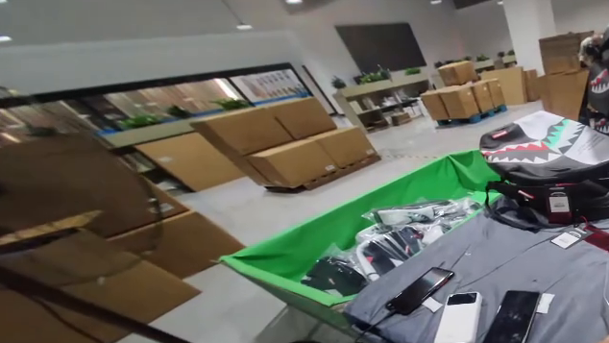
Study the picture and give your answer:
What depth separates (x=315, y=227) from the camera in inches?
84.82

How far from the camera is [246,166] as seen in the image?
20.641 ft

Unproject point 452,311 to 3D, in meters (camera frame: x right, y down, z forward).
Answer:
(0.209, 0.345, 0.532)

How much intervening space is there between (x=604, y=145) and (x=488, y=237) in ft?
1.613

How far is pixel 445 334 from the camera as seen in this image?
0.486 meters

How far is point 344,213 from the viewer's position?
89.24 inches

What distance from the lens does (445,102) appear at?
20.350ft

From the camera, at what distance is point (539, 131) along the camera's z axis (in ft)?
2.858

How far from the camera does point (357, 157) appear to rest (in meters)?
5.324

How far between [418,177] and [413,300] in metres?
1.943

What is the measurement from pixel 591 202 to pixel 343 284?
1365mm

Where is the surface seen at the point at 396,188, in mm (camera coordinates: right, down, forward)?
(495, 99, 2392)

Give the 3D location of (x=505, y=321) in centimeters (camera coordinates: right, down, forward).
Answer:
(27.4, 33.8, 43.1)

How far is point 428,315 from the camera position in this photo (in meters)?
0.573

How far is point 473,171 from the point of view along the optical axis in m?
2.491
